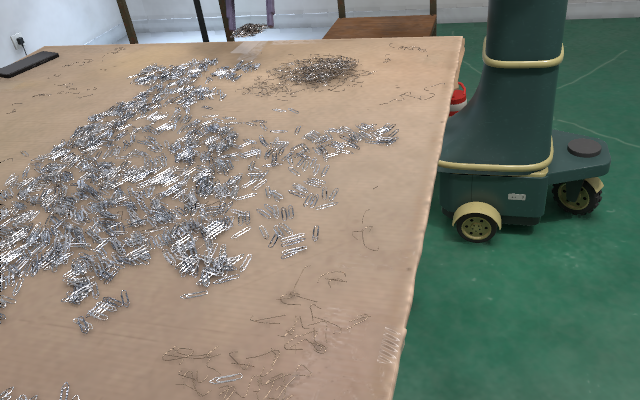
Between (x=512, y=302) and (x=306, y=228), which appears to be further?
(x=512, y=302)

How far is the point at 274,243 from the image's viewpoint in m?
0.719

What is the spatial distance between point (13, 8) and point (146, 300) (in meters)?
3.419

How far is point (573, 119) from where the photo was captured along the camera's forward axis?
243.0 centimetres

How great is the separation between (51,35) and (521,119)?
3245 mm

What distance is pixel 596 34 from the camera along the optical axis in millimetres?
3221

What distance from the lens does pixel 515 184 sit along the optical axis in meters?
1.714

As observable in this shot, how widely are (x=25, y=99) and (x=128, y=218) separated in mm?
663

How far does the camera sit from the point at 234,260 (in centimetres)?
69.8

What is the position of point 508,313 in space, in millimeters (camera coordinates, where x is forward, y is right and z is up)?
(1562, 536, -322)

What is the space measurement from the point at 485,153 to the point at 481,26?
2.182m

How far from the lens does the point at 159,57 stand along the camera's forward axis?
1409 mm

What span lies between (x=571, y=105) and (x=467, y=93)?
0.489m

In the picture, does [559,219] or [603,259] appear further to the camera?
[559,219]

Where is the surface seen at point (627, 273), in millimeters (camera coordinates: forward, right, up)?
(1635, 914, -219)

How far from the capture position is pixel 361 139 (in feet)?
3.020

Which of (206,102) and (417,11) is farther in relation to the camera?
(417,11)

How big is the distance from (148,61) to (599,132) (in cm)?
185.6

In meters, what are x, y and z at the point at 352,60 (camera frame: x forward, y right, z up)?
(1.231, 0.073, 0.312)

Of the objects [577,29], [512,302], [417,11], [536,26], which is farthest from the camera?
[417,11]

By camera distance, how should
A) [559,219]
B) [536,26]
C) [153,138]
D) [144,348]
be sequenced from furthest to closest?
[559,219] > [536,26] > [153,138] > [144,348]

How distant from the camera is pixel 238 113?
106.9 cm

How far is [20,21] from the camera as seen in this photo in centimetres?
341.0
